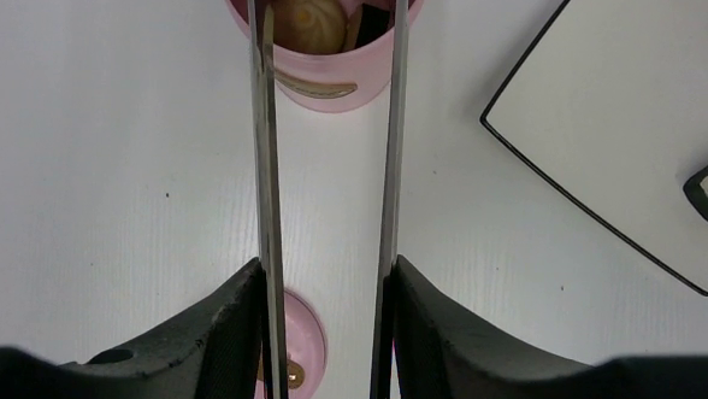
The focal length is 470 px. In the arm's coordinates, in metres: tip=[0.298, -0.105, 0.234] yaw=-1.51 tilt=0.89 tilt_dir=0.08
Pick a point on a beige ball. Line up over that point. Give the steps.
Beige ball: at (311, 18)
Spot straight below the gripper: (335, 234)
Offset right in the image ≈ -0.016 m
Offset up in the image ≈ 0.154 m
Image right, in the arm's axes = (cos(yaw), sin(yaw)) = (cos(-1.51), sin(-1.51)) = (0.061, -0.998)
Image up, in the arm's axes = (-sin(yaw), cos(yaw)) = (0.998, 0.061)
Move = offset right × image right + offset up × image up = -0.016 × (0.061, -0.998) + 0.154 × (0.998, 0.061) = (0.153, 0.025) m
New position = tip + move = (0.298, -0.105) + (0.153, 0.025) = (0.451, -0.080) m
Length of the move = √(0.153² + 0.025²) = 0.155 m
Lined up before moving (within 0.02 m)? 0.155 ≥ 0.02, so no
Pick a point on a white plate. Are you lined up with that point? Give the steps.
White plate: at (602, 105)
Spot straight below the gripper: (335, 234)
Offset right in the image ≈ 0.204 m
Offset up in the image ≈ 0.098 m
Image right, in the arm's axes = (cos(yaw), sin(yaw)) = (cos(-1.51), sin(-1.51)) = (0.061, -0.998)
Image up, in the arm's axes = (-sin(yaw), cos(yaw)) = (0.998, 0.061)
Move = offset right × image right + offset up × image up = 0.204 × (0.061, -0.998) + 0.098 × (0.998, 0.061) = (0.110, -0.198) m
New position = tip + move = (0.298, -0.105) + (0.110, -0.198) = (0.408, -0.303) m
Length of the move = √(0.110² + (-0.198)²) = 0.227 m
Lined up (within 0.02 m)? 0.227 ≥ 0.02, so no
